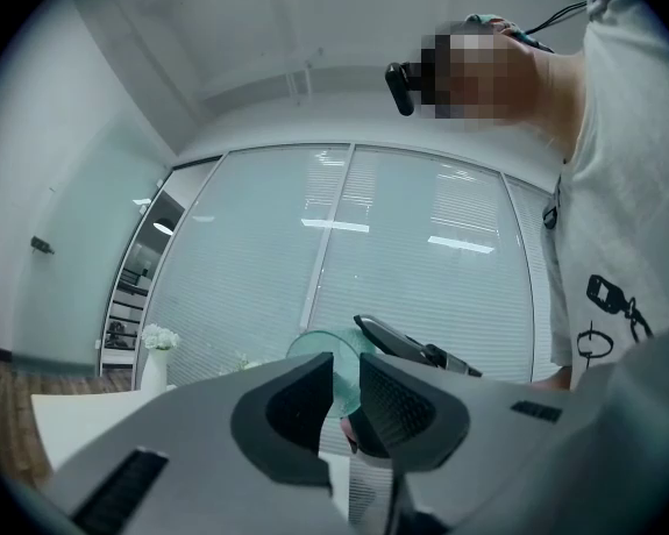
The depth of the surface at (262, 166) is 1100 millimetres.
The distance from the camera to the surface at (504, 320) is 568 millimetres.
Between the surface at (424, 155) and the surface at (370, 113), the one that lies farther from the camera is the surface at (370, 113).
